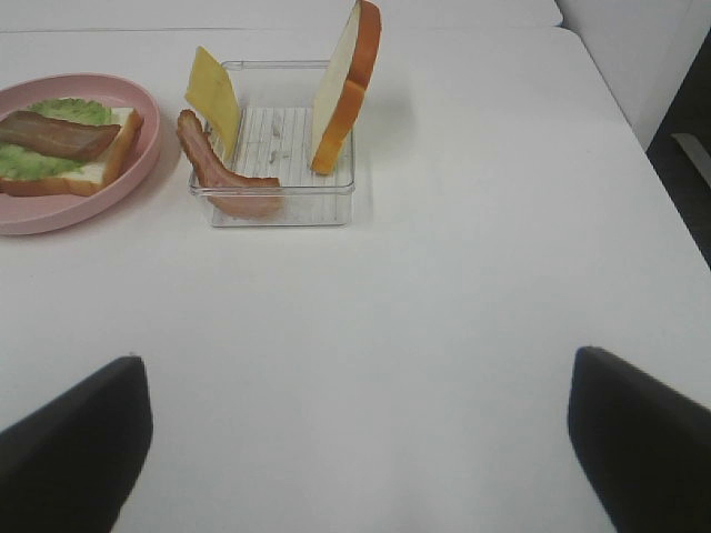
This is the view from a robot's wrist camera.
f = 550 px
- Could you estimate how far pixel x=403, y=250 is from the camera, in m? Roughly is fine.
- around 0.46 metres
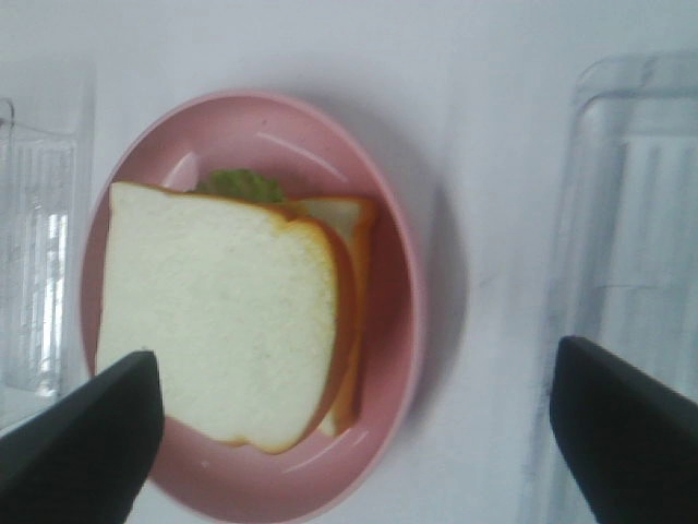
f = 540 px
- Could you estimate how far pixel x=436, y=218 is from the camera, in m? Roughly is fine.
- around 0.25 metres
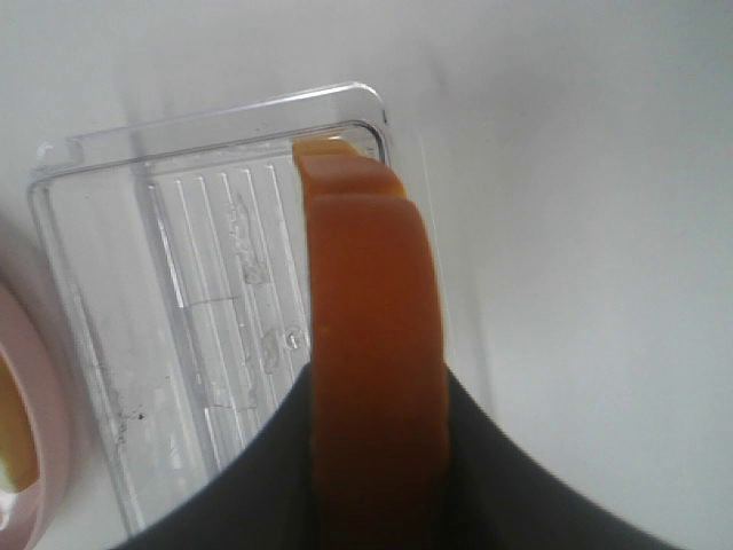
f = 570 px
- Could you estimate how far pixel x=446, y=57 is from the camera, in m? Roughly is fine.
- around 0.22 metres
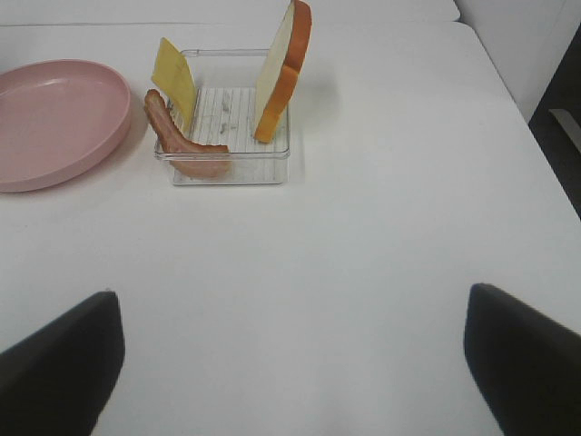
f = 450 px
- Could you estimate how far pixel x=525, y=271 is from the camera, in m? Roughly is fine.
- around 0.41 metres
